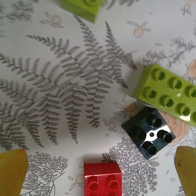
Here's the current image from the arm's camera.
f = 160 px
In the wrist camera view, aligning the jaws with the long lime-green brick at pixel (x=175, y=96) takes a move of 6.2cm right and 1.4cm up.
